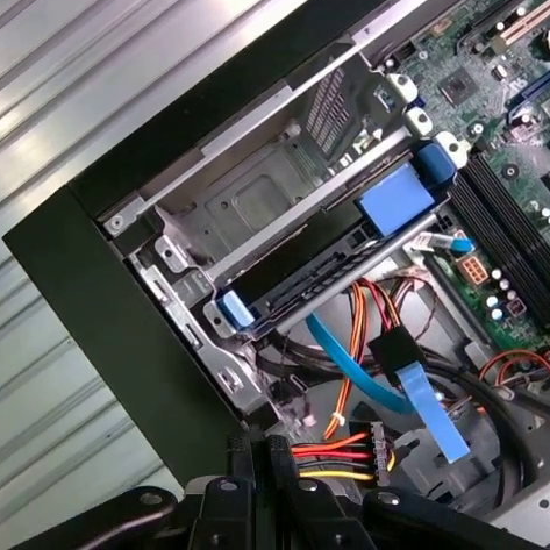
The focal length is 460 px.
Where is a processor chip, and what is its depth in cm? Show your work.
Location: (459, 87)
Edges: (446, 96), (471, 78)
Span in pixels = sqrt((471 - 446)^2 + (96 - 78)^2) = 31 px
Real span ≈ 2.3 cm
Distance from the camera = focal length * real span / span in pixels = 460 * 2.3 / 31 = 34.1 cm
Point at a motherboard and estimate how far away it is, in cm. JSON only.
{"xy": [508, 68], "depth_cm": 32.8}
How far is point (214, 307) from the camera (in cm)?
19.9
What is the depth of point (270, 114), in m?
0.189
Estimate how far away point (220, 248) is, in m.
0.353
